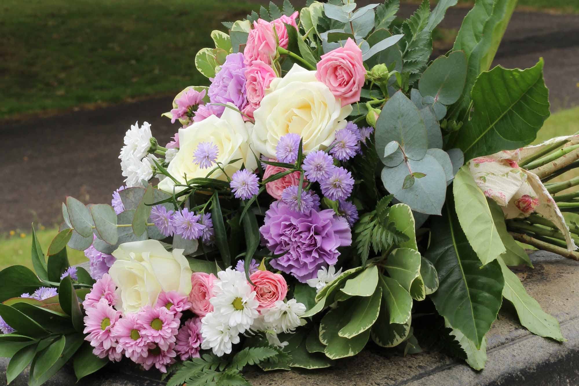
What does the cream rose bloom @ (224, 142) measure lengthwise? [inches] 3.7 in
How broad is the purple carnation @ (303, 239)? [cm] 7.2 cm
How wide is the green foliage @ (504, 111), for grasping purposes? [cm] 6.3 cm
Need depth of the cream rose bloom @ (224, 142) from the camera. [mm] 688 mm
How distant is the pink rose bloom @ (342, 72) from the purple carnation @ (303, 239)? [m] 0.138 m
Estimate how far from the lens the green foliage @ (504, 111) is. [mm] 643 mm
